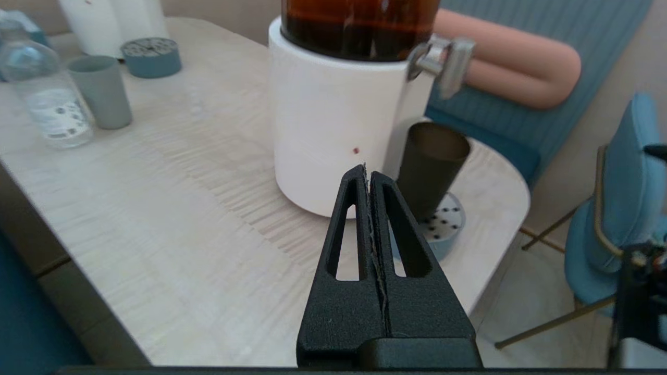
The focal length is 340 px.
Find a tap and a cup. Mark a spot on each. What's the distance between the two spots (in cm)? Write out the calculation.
Tap: pixel (449, 58), depth: about 33.4 cm
Cup: pixel (430, 166), depth: about 37.7 cm
Offset across the image: about 10.4 cm
Depth offset = 37.7 - 33.4 = 4.3 cm
Distance = sqrt(offset across the image^2 + depth offset^2) = sqrt(10.4^2 + 4.3^2) = 11.3 cm
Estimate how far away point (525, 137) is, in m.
1.304
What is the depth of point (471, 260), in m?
0.468
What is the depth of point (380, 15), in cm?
32.8
